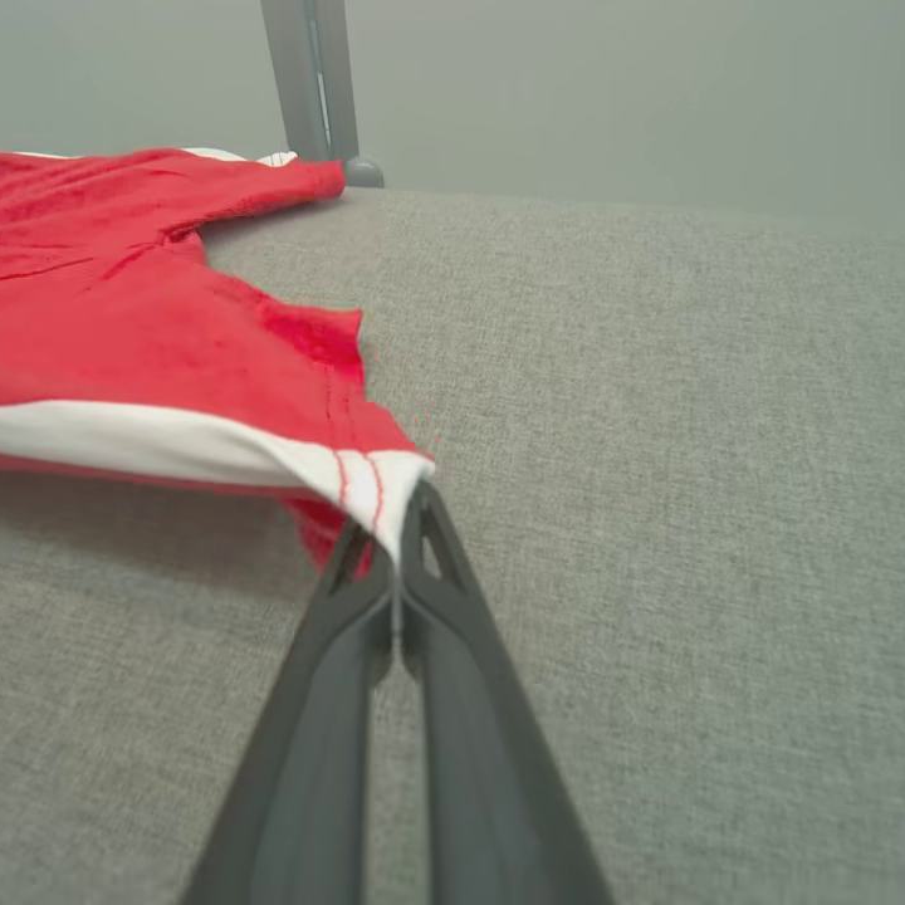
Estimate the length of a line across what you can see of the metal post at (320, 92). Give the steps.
True size ≈ 7.4 cm
Endpoints: (278, 102), (352, 86)
Apparent size = √((352 − 278)² + (102 − 86)²) = 76 px
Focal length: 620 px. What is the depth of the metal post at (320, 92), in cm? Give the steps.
Distance from the camera = focal length × true size / apparent size = 620 × 7.4 / 76 = 60.4 cm
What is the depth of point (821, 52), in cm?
45.7
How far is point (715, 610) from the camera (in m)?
0.153
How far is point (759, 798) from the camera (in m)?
0.127
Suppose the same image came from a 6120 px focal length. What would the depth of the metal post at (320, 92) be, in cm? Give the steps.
Distance from the camera = focal length × true size / apparent size = 6120 × 7.4 / 76 = 595.9 cm
